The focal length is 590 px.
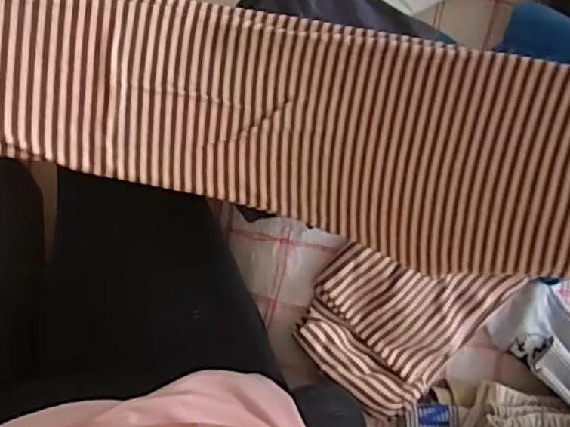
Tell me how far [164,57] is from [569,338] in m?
0.510

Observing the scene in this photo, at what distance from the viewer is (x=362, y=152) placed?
49.1 centimetres

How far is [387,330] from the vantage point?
1.978ft

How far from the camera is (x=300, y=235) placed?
23.54 inches

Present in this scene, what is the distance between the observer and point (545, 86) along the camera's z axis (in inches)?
16.98

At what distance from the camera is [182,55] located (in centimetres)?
44.8

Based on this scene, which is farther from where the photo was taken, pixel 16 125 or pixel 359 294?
pixel 359 294

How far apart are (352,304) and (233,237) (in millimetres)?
137

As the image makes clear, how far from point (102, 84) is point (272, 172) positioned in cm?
15.3

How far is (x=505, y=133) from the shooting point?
46.1 cm

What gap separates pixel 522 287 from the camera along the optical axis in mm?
628

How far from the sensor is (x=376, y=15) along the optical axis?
1.681 ft

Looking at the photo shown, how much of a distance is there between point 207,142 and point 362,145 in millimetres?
129

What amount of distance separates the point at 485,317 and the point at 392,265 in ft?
0.379

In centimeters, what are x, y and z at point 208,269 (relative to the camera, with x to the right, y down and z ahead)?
(-7.0, 4.8, 54.6)

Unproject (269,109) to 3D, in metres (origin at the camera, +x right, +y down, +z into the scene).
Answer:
(-0.013, -0.087, 0.475)

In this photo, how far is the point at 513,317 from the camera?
2.096 feet

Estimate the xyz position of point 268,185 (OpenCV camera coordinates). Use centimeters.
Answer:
(-1.4, -2.6, 48.8)

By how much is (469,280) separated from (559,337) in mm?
133
